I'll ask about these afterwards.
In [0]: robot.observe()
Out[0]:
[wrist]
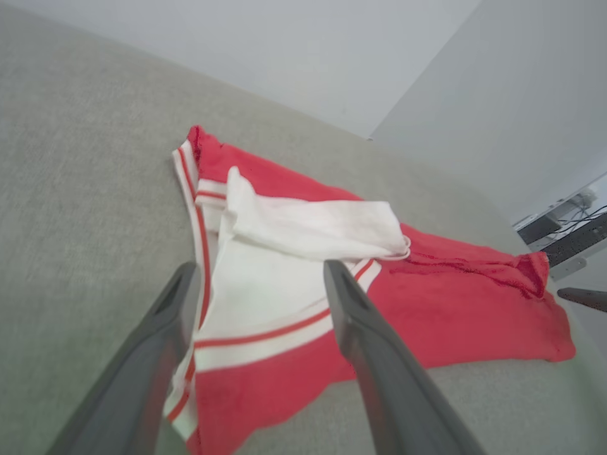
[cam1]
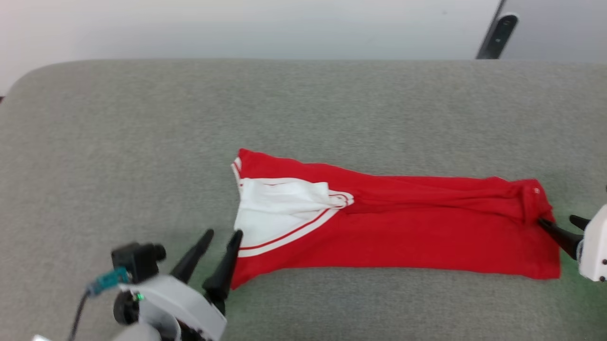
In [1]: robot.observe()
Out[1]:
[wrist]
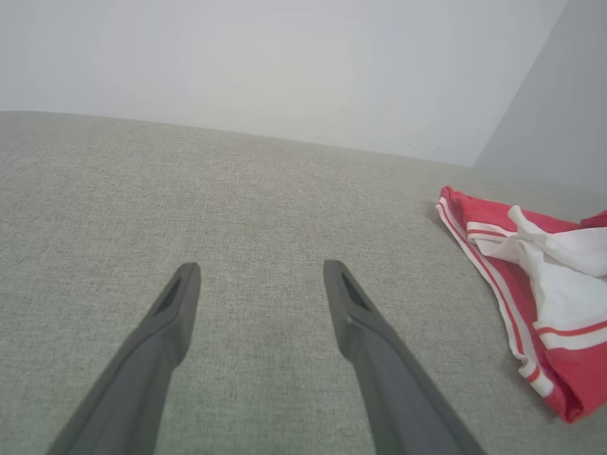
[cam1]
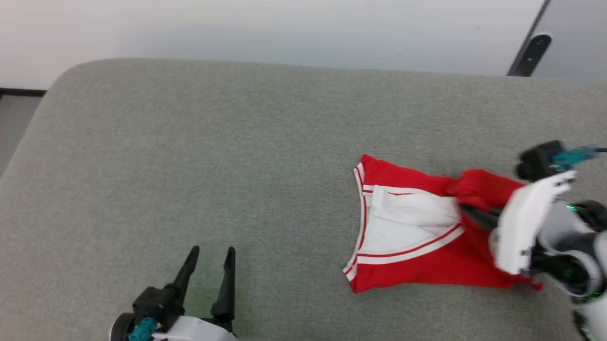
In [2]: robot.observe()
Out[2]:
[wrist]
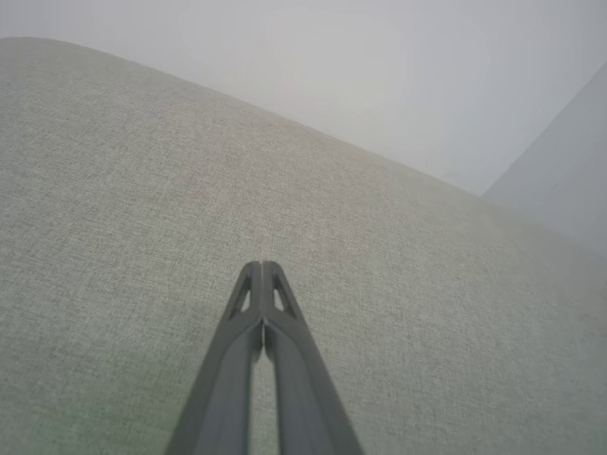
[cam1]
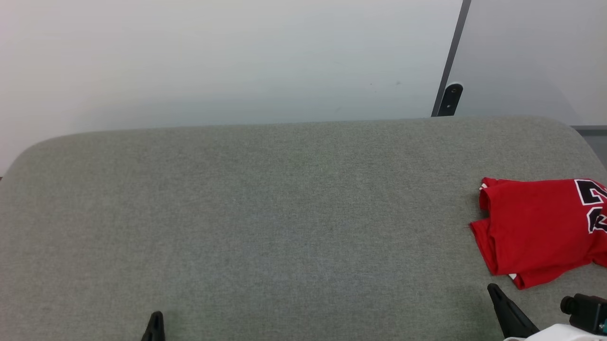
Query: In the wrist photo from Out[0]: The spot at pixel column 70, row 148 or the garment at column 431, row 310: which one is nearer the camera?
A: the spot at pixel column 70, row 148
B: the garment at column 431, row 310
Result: A: the spot at pixel column 70, row 148
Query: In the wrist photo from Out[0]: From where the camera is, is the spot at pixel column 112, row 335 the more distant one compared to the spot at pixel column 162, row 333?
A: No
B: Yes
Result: B: Yes
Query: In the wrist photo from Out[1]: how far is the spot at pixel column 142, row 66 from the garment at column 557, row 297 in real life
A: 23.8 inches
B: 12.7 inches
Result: A: 23.8 inches
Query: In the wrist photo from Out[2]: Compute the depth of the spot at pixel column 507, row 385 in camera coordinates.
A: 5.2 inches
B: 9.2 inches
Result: B: 9.2 inches
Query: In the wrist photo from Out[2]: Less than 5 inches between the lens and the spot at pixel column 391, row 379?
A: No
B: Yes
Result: A: No
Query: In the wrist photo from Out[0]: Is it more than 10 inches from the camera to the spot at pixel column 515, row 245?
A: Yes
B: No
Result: A: Yes
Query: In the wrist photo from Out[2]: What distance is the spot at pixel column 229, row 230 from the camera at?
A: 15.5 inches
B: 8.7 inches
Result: B: 8.7 inches
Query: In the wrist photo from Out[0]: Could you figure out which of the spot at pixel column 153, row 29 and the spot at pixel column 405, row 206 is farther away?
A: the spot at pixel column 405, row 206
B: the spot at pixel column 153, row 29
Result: B: the spot at pixel column 153, row 29
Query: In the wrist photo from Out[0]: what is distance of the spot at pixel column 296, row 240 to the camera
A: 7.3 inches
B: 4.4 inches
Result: A: 7.3 inches
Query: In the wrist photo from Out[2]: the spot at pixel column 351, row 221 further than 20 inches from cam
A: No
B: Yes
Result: A: No
